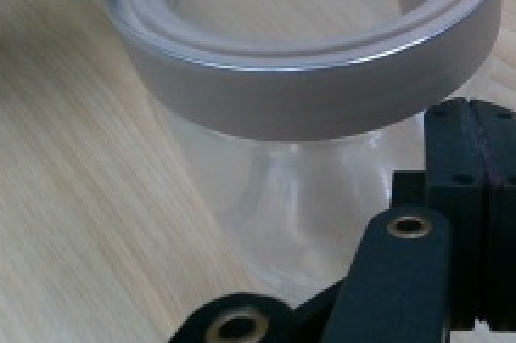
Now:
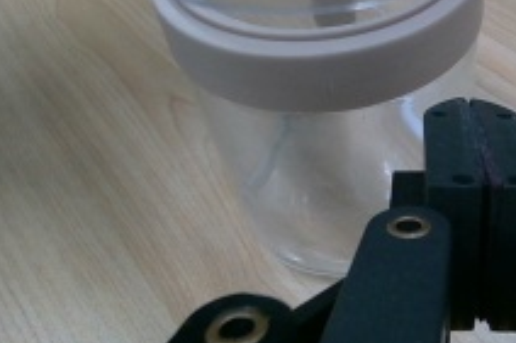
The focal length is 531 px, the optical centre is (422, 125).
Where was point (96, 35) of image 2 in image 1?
[67, 21]
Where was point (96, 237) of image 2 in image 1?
[69, 244]
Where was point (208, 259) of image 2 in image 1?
[193, 266]
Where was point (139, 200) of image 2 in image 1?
[117, 202]
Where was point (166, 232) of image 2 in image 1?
[147, 237]
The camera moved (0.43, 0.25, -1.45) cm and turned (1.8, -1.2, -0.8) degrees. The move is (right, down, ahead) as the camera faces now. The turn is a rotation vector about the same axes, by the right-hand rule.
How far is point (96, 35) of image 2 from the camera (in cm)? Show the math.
Match in image 1: (67, 21)
Lens distortion: small
With the camera's turn undone = (67, 21) rotated by (-1.8, 1.2, 0.8) degrees = (86, 35)
Parallax in x = 86 - 96 = -10 px
Pixels from centre = 86 - 422 = -336 px
Depth = (focal length * move right - pixels from centre * move ahead) / parallax = (531 * 0.43 - (-336) * (-1.45)) / (-10) = (228.33 - 487.2) / (-10) = -258.87 / (-10) = 25.9 cm
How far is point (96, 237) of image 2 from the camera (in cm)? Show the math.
Match in image 1: (69, 244)
Lens distortion: small
With the camera's turn undone = (69, 244) rotated by (-1.8, 1.2, 0.8) degrees = (81, 255)
Parallax in y = 255 - 237 = 18 px
Pixels from centre = 255 - 125 = 130 px
Depth = (focal length * move down - pixels from centre * move ahead) / parallax = (531 * 0.25 - 130 * (-1.45)) / 18 = (132.75 - (-188.5)) / 18 = 321.25 / 18 = 17.8 cm
